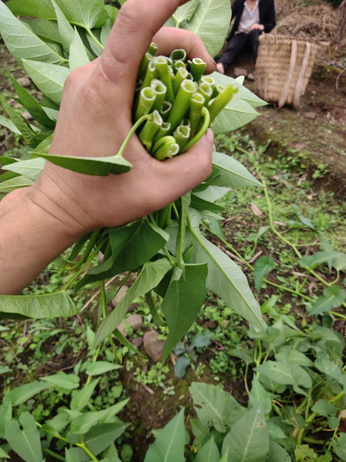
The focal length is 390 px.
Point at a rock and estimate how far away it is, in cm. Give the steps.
Pixel: (153, 345)
Edges: (149, 330), (157, 361)
Span in pixels = √((157 - 149)² + (361 - 330)²) = 32 px
Real span ≈ 5.2 cm
Depth = focal length · real span / span in pixels = 390 · 5.2 / 32 = 63.4 cm
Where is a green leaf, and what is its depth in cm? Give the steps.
Pixel: (225, 276)
Edges: (190, 213), (261, 330)
Span in pixels = √((261 - 190)² + (330 - 213)²) = 137 px
Real span ≈ 12.8 cm
Depth = focal length · real span / span in pixels = 390 · 12.8 / 137 = 36.4 cm
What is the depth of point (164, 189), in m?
0.28
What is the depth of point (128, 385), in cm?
58.7
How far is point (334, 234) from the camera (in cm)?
81.8
